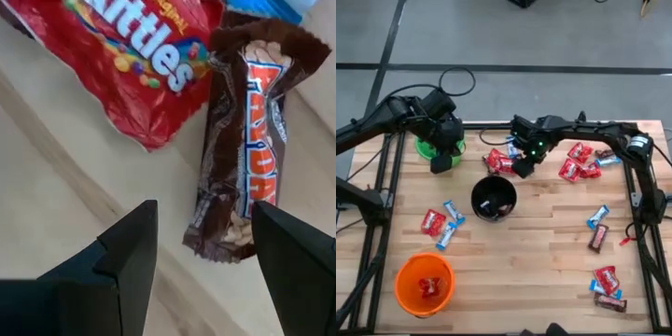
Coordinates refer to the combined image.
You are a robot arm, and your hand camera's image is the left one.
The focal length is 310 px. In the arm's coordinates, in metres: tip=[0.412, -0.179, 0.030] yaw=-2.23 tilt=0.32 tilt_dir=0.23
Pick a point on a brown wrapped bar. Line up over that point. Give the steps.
Brown wrapped bar: pixel (246, 154)
Where the gripper would land: (216, 212)
Error right in the picture ~ 0.011 m
Error up in the picture ~ 0.023 m
Picture right, in the arm's axes = (cos(yaw), sin(yaw)) = (cos(-2.23), sin(-2.23)) = (-0.612, -0.790)
Picture up, in the arm's axes = (-sin(yaw), cos(yaw)) = (0.790, -0.612)
Move = error right * picture right + error up * picture up = 0.011 * (-0.612, -0.790) + 0.023 * (0.790, -0.612) = (0.011, -0.023) m
Target = tip + move = (0.412, -0.179) + (0.011, -0.023) = (0.423, -0.202) m
Length of the move = sqrt(0.011**2 + (-0.023)**2) = 0.025 m
Lined up to begin with (within 0.02 m)? 0.025 >= 0.02, so no
